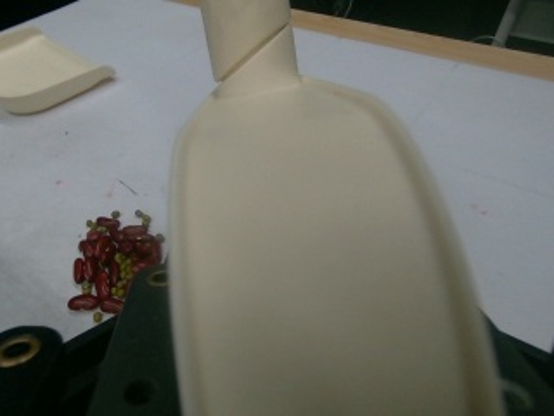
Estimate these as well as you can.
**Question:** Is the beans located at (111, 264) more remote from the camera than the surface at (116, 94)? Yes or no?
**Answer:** No.

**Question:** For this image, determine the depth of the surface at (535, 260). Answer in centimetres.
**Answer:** Approx. 20.8 cm.

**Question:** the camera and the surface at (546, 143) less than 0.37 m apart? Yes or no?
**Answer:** Yes.

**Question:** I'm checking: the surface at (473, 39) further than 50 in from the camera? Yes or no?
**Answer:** Yes.

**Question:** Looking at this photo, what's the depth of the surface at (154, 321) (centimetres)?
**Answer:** Approx. 6.2 cm.

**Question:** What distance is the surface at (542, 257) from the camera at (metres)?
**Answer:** Approx. 0.210 m.

